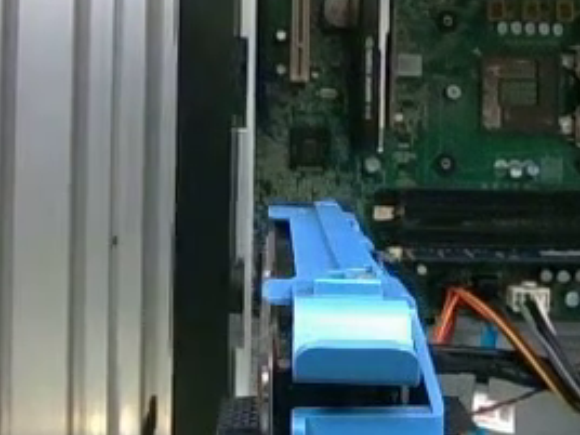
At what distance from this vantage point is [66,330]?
47.6 cm

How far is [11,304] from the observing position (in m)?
0.474

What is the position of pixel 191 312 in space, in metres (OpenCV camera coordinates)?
(-0.034, 0.032, 0.299)

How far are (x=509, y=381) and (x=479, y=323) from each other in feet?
0.098

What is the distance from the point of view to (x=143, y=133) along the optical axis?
0.466 meters

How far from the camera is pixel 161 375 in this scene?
0.480m

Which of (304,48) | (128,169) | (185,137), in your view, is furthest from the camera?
(128,169)

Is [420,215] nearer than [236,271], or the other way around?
[236,271]

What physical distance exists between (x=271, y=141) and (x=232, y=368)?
0.171 meters

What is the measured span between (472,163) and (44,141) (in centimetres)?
23.1

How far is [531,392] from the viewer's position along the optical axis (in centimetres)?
42.5

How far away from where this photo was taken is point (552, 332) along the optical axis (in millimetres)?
421

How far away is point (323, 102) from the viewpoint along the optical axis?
448mm

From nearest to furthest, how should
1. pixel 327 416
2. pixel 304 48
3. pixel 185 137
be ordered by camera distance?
1. pixel 327 416
2. pixel 185 137
3. pixel 304 48

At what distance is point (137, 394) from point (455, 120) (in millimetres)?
226

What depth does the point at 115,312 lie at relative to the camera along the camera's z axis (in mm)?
477

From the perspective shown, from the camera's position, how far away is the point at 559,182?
0.455m

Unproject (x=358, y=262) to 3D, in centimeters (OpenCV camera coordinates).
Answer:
(1.2, 0.8, 15.9)

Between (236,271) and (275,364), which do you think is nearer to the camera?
(275,364)

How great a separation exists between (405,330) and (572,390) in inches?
12.17

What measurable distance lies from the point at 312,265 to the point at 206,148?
141 millimetres

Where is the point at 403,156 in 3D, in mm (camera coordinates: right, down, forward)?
(60, -32, 452)

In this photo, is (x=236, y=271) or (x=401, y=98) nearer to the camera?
(x=236, y=271)
